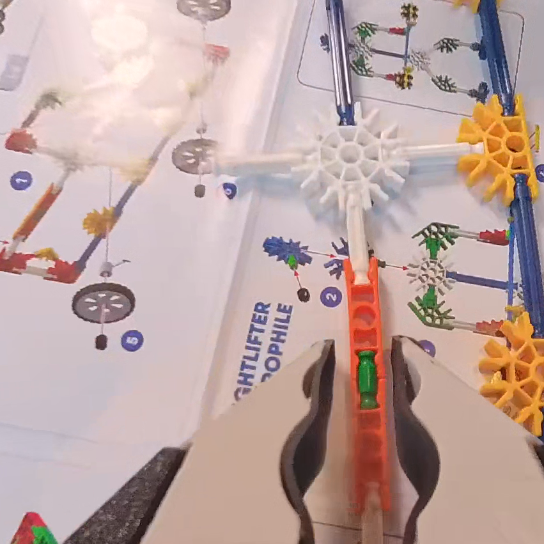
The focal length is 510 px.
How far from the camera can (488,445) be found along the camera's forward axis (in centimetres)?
8.6

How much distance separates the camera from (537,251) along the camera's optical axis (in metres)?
0.156

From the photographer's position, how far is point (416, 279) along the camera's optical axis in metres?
0.162

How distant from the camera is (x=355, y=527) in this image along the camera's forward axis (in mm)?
132

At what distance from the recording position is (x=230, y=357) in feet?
0.524

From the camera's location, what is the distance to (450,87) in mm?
190

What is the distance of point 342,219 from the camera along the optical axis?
6.88 inches

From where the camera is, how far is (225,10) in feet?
0.701

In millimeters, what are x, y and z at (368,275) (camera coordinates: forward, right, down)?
(159, 31, 2)

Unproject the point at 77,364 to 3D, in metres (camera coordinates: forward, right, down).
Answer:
(0.165, -0.056, 0.030)

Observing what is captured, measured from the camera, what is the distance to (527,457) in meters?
0.081
